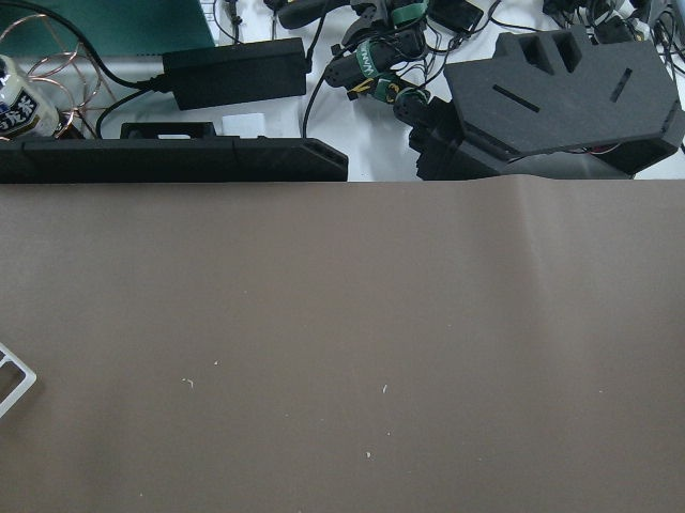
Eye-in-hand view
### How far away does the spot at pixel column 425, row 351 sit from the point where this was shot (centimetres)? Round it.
44 centimetres

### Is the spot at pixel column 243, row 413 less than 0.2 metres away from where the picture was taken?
nope

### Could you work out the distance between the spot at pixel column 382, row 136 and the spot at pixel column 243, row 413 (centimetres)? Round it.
38 centimetres

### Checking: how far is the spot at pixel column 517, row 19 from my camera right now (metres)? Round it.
0.72 metres

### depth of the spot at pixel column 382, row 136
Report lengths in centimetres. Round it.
64 centimetres

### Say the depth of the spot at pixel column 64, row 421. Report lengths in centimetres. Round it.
41 centimetres

